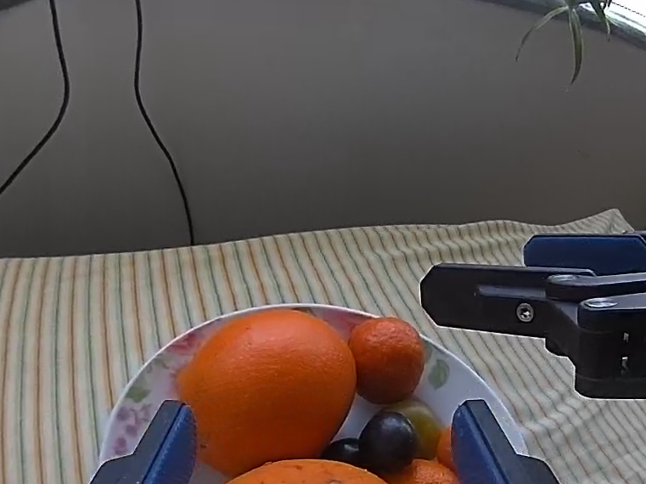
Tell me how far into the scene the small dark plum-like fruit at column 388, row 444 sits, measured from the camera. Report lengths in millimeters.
About 192mm.

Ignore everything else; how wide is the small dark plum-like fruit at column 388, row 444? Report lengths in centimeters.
Maybe 2.3cm.

